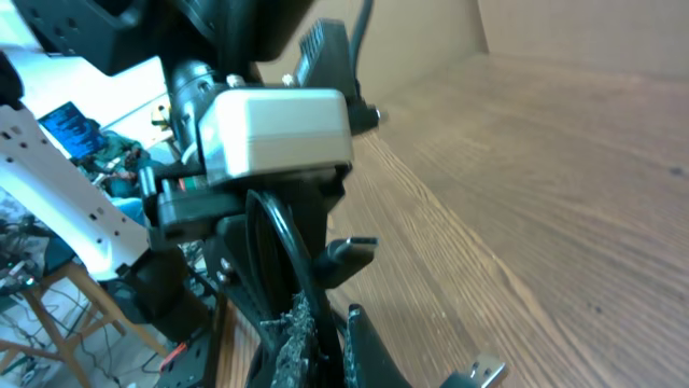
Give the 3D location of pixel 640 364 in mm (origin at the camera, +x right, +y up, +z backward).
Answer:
(218, -126, -253)

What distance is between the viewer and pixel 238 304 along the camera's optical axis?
0.578 ft

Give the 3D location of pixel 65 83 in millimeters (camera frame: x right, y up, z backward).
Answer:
(-2231, 878, -2790)

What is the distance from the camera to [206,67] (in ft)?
0.614

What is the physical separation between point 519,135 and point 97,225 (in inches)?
23.26

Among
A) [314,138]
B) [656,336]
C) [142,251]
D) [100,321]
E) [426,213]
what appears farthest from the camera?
[100,321]

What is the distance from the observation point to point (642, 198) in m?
0.362

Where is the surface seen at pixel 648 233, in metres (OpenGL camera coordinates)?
(0.292, -0.039, -0.329)

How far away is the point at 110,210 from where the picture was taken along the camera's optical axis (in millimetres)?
390

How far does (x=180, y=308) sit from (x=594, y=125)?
617 millimetres

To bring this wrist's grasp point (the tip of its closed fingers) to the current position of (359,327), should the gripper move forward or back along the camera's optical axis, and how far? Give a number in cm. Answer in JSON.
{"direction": "back", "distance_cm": 1.9}

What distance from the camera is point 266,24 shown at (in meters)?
0.162

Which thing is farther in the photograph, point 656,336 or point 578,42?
point 578,42

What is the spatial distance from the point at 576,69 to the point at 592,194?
14.79 inches

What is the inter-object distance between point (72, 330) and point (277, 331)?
2.336m

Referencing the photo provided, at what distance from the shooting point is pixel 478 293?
359 mm

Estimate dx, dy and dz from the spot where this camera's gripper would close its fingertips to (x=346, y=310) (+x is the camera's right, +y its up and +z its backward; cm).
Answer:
(0.6, -10.9, -32.8)

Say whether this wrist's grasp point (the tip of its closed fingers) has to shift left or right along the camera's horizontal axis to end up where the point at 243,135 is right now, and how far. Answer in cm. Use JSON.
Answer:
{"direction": "left", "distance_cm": 2.6}

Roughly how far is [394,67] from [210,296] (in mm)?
755

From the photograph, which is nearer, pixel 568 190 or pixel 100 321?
pixel 568 190

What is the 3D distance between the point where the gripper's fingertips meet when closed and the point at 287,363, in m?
0.035

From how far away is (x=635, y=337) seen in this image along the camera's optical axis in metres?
0.267

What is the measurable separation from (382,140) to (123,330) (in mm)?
1975

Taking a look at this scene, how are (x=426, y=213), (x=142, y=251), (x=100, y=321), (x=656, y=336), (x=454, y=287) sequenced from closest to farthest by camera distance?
(x=656, y=336), (x=454, y=287), (x=142, y=251), (x=426, y=213), (x=100, y=321)

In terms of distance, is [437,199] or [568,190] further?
[437,199]

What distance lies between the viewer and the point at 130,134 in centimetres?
311.2

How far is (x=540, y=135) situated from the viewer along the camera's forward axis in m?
0.530
